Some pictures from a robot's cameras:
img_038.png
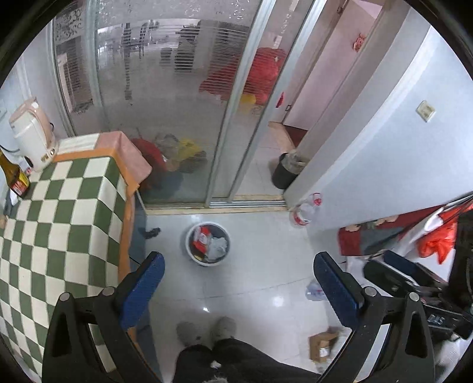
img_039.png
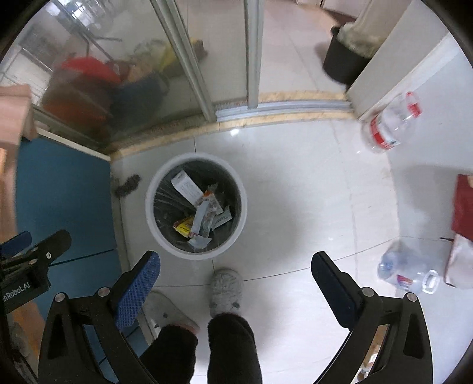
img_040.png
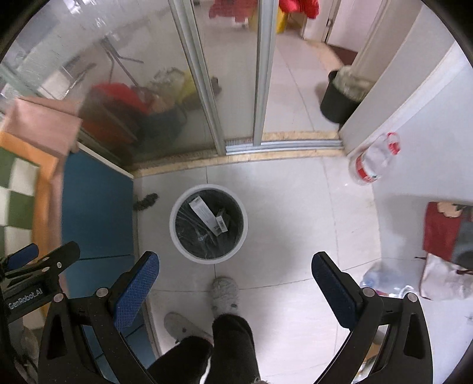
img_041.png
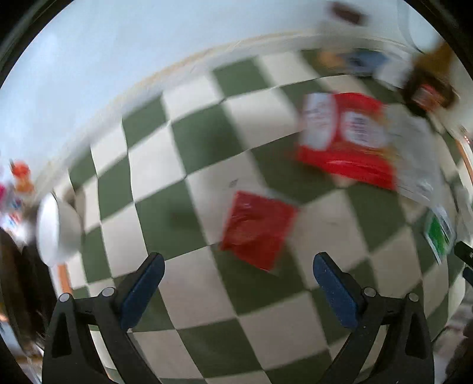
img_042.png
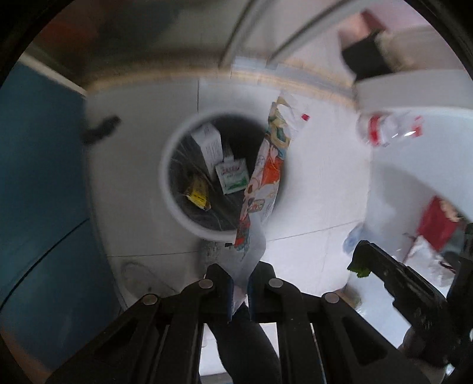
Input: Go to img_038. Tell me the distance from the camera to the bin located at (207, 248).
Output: 0.97 meters
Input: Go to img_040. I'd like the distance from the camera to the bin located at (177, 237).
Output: 0.58 meters
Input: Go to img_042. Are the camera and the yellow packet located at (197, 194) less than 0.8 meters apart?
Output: yes
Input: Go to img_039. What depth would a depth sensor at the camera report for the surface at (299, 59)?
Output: 0.72 meters
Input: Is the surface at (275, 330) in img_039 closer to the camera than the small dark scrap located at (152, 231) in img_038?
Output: yes
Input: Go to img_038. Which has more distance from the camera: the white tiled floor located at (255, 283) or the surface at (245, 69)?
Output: the white tiled floor located at (255, 283)
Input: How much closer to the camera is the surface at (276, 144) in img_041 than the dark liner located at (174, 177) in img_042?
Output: 0.15 meters
